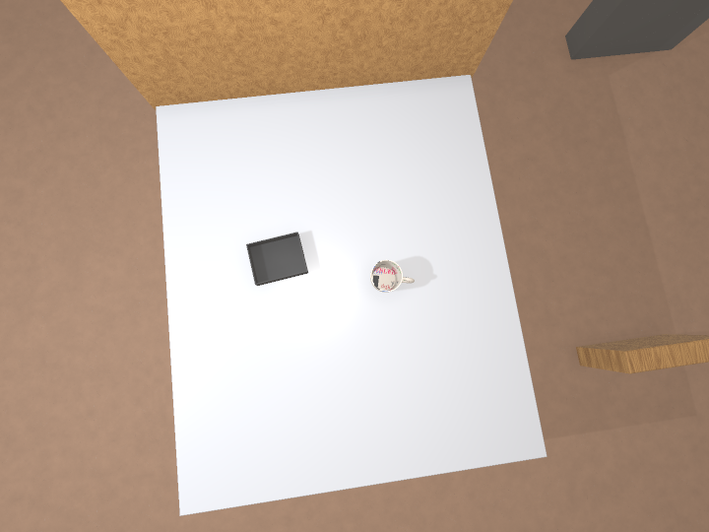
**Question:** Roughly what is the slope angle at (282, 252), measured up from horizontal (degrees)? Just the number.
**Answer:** 0

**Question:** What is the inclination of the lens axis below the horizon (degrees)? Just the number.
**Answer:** 81

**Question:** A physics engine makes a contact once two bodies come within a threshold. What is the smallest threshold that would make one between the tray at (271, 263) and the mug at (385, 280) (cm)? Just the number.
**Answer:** 17.4

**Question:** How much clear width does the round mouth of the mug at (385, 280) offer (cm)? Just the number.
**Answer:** 8.1

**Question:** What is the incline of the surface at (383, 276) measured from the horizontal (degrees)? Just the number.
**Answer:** 0

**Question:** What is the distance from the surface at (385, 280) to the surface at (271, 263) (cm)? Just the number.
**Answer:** 32.9

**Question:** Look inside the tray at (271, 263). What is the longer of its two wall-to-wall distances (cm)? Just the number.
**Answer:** 14.1

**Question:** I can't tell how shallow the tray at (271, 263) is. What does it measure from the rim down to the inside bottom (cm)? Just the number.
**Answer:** 3.0

